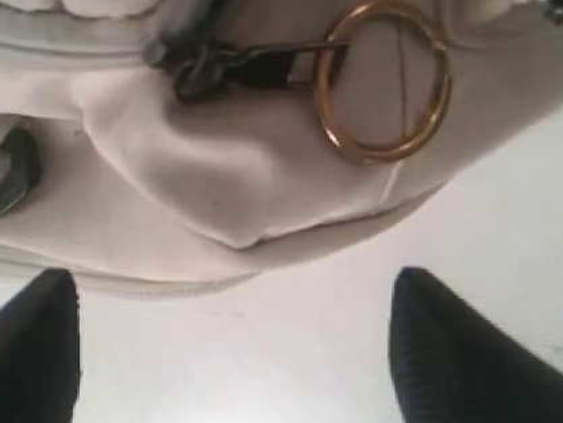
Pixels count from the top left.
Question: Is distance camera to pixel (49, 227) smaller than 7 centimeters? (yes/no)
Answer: No

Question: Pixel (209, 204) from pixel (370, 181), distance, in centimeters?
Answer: 3.2 centimeters

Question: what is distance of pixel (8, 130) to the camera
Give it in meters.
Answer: 0.161 meters

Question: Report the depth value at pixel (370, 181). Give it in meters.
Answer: 0.132 meters

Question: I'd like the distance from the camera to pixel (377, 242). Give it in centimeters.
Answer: 32.9 centimeters

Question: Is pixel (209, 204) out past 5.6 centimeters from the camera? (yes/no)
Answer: Yes

